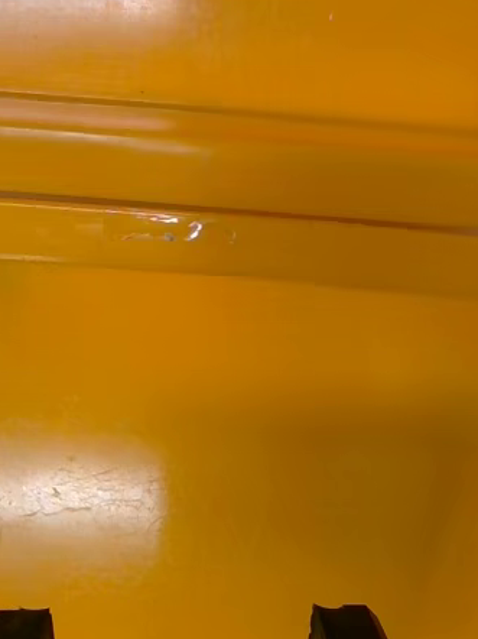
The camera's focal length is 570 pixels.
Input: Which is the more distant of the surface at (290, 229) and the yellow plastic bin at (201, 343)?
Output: The yellow plastic bin at (201, 343)
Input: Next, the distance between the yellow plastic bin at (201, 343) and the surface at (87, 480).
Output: 8 centimeters
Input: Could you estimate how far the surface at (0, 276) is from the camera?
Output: 20 centimeters
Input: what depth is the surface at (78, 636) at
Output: 26 centimeters
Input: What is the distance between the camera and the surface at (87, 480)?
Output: 23 centimeters
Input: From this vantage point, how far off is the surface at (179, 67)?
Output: 18 centimeters
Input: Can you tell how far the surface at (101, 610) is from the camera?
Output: 26 centimeters
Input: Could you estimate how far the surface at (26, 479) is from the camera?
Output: 23 centimeters
